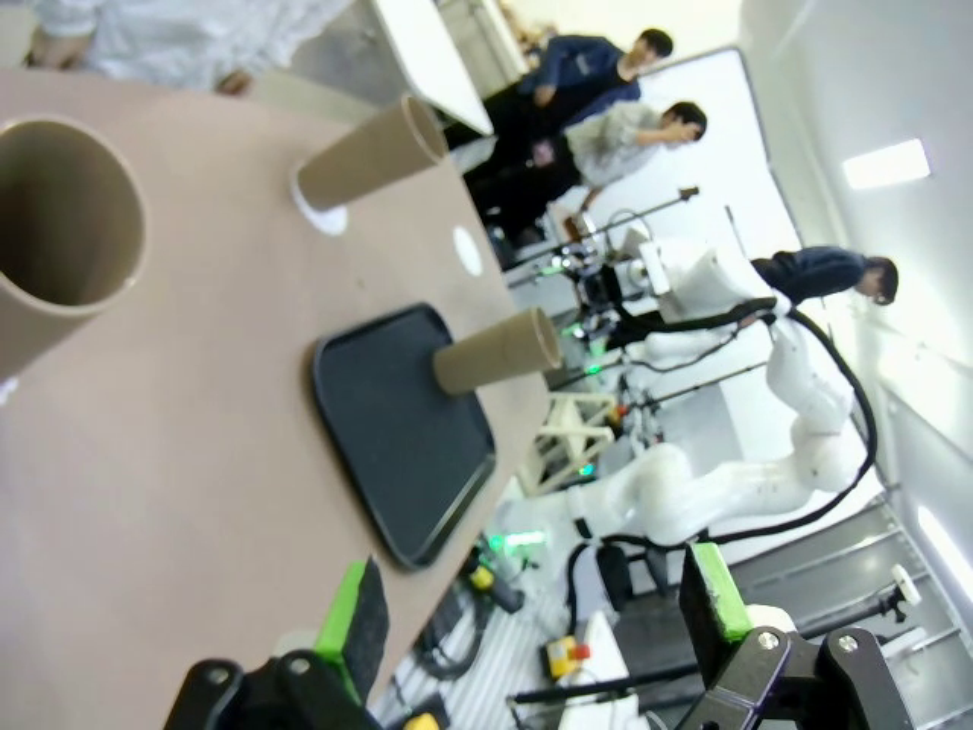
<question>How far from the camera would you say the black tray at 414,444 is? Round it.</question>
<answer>Approx. 65 centimeters</answer>
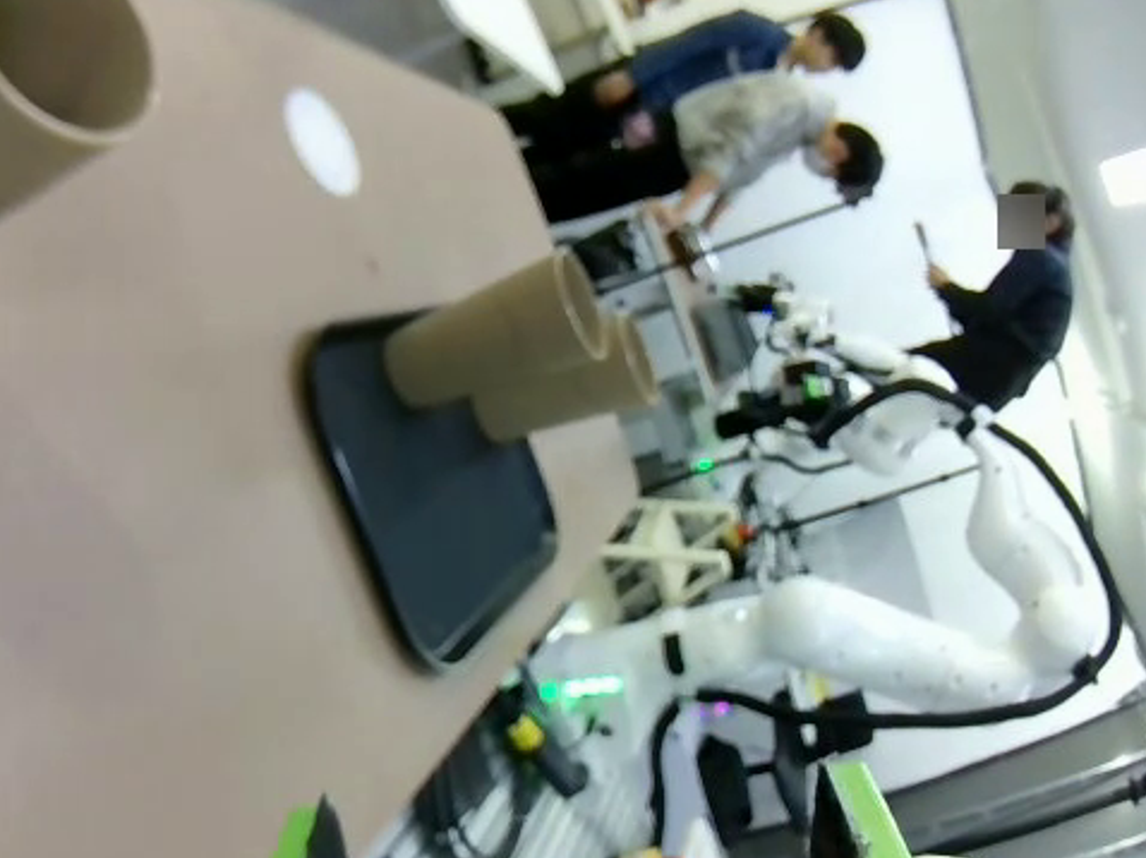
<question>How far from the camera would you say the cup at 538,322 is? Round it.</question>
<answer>Approx. 62 centimeters</answer>
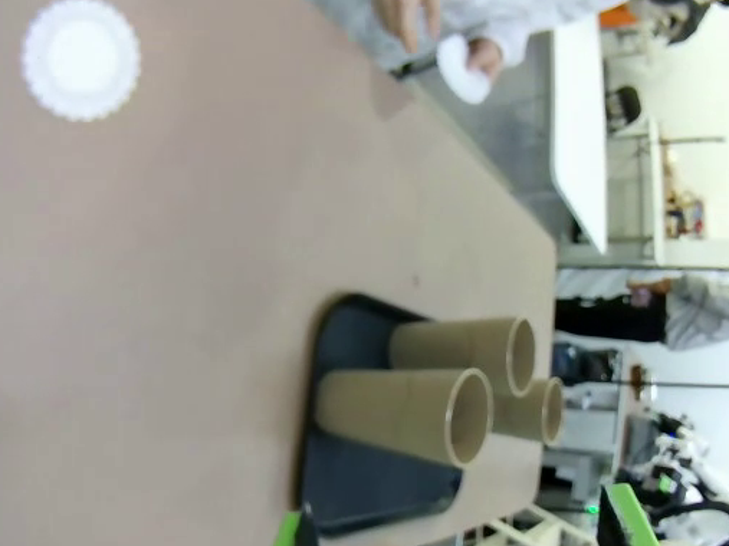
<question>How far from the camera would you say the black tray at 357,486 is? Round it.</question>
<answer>Approx. 57 centimeters</answer>
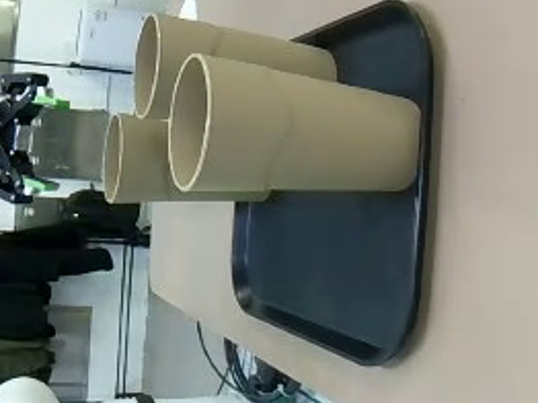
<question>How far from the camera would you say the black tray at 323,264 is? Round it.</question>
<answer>Approx. 62 centimeters</answer>
